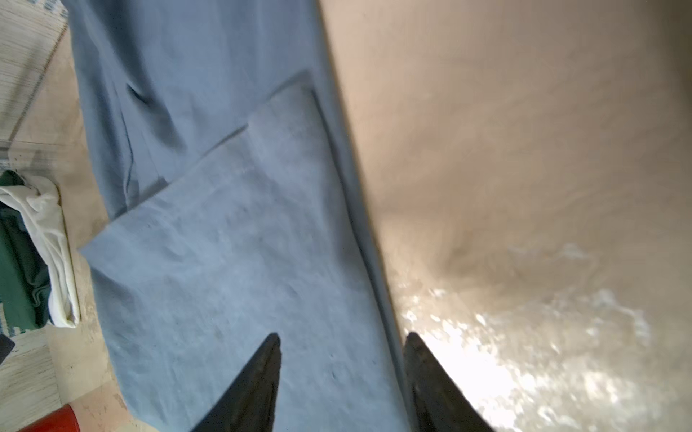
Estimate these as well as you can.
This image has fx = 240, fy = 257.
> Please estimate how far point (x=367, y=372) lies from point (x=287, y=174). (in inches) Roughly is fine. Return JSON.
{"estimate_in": 4}
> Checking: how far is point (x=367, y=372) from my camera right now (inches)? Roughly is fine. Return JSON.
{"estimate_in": 5}
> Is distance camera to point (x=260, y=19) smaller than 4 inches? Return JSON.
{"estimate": false}
